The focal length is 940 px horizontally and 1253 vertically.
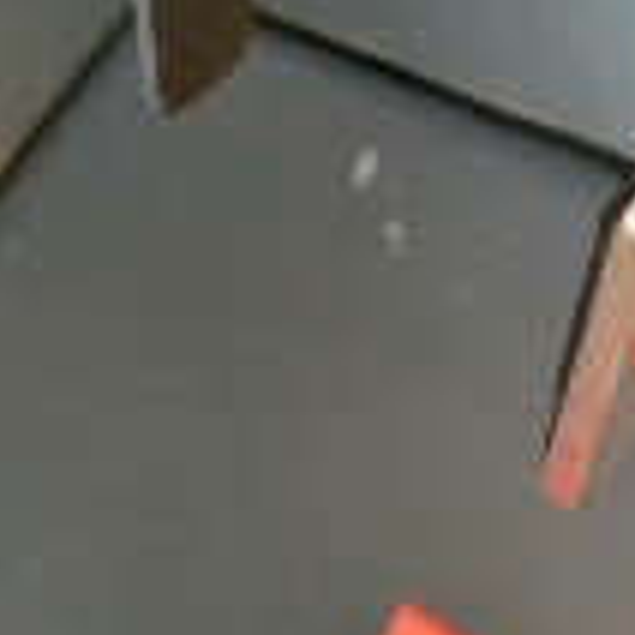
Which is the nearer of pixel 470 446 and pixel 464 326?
pixel 470 446

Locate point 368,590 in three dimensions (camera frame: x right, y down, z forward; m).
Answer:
(0.015, 0.060, 0.270)

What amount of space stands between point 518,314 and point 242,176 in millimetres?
111

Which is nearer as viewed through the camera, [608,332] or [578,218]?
[608,332]

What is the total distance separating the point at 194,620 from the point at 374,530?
0.06 metres

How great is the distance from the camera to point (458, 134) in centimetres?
36.9

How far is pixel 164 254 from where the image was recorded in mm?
339

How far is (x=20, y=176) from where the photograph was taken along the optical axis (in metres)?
0.36

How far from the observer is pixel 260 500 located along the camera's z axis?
0.939 feet

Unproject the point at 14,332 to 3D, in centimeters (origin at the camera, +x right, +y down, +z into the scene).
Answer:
(-10.4, 0.4, 32.2)

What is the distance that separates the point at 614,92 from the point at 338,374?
0.13m

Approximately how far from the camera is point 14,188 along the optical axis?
358mm

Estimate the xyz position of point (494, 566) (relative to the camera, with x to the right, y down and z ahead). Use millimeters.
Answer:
(52, 55, 274)

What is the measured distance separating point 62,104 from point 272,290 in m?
0.12

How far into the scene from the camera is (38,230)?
0.35 meters

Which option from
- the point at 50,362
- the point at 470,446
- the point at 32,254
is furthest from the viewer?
the point at 32,254

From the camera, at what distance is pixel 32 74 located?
36.8 centimetres

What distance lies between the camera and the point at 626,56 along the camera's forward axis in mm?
350

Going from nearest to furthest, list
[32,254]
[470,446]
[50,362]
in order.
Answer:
[470,446], [50,362], [32,254]

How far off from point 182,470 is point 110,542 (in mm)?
28

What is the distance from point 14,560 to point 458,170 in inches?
7.53

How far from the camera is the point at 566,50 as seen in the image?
0.36 meters

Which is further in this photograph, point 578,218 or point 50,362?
point 578,218
